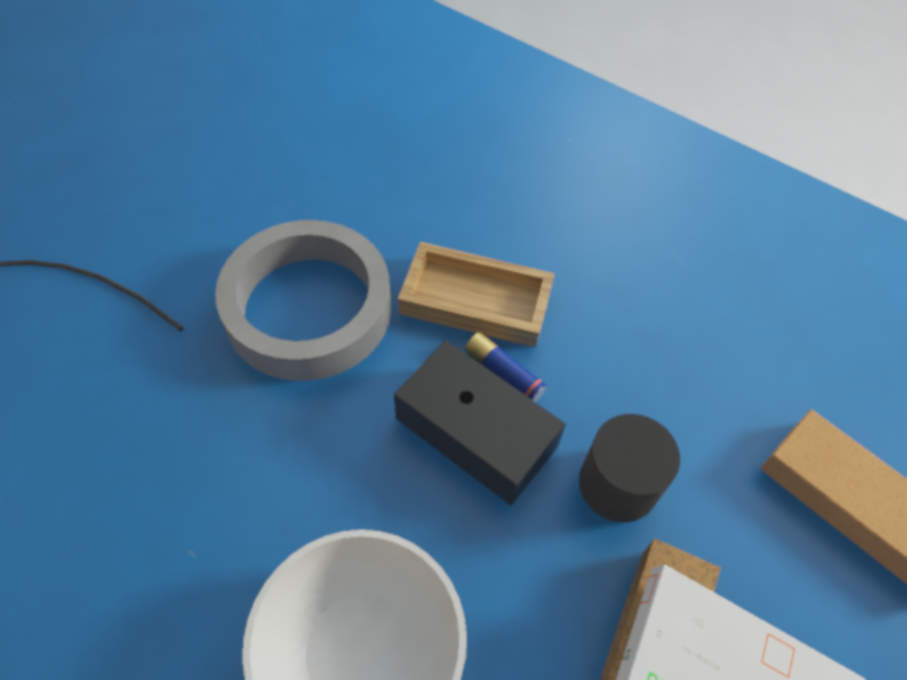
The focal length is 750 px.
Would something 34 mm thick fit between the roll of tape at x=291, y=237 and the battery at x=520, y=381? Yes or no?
yes

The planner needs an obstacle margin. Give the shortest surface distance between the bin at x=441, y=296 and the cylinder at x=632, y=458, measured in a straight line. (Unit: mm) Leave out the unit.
72

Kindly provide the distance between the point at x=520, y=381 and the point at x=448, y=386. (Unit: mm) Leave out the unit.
45

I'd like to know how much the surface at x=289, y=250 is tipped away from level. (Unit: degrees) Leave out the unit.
90

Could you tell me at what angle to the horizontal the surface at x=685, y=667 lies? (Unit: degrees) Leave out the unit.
15

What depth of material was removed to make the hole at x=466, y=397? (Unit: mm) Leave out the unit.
10

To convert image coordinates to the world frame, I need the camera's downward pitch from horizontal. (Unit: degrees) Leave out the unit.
58

